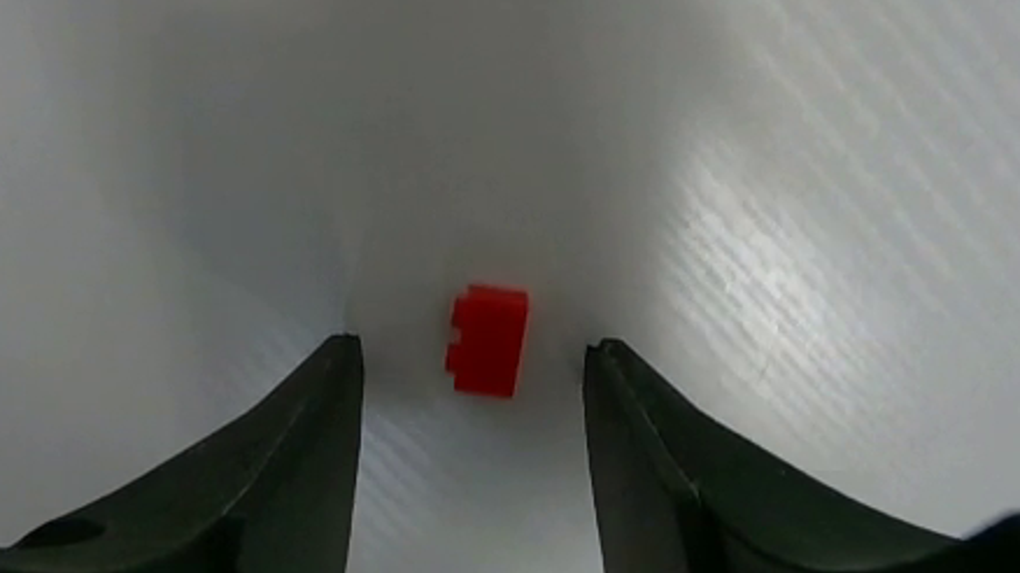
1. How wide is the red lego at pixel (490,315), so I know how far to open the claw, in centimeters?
1.0 centimetres
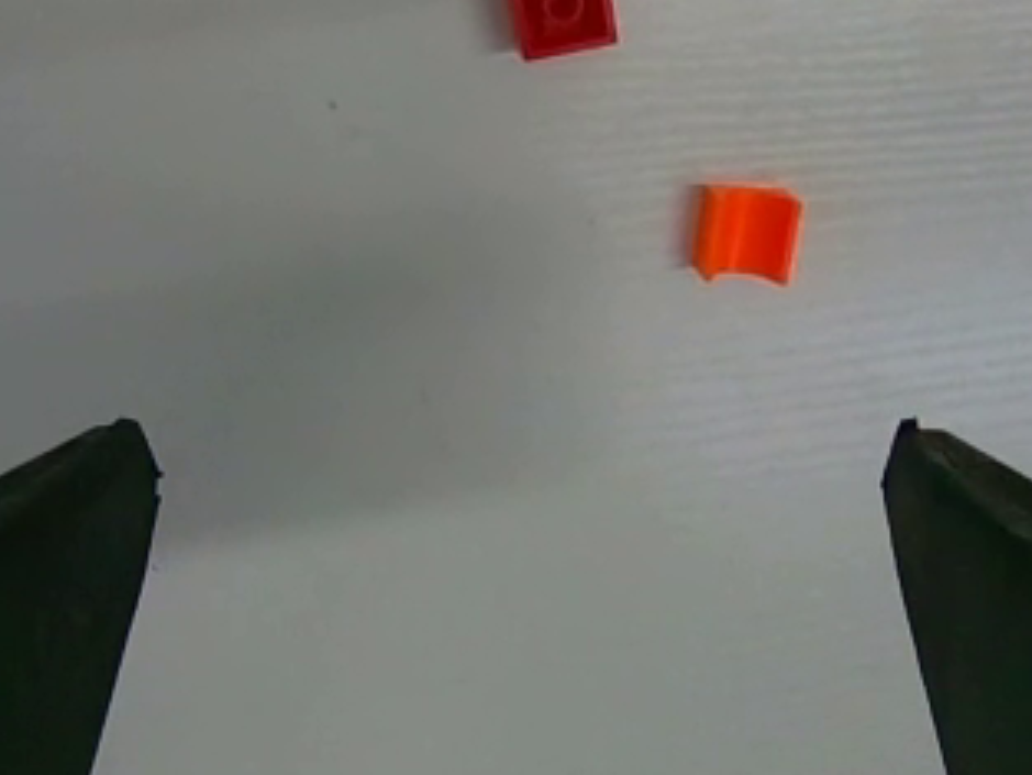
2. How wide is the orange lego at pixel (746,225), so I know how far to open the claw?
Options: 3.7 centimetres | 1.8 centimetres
1.8 centimetres
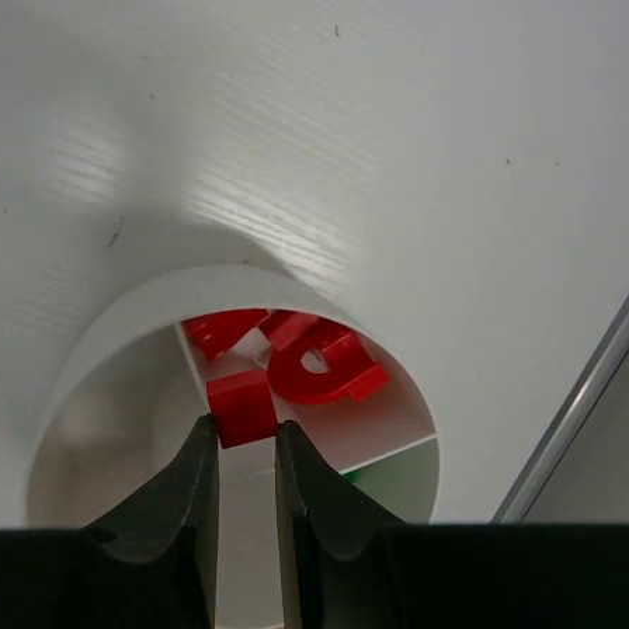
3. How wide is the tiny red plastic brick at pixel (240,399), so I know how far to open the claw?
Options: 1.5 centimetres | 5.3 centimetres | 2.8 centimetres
1.5 centimetres
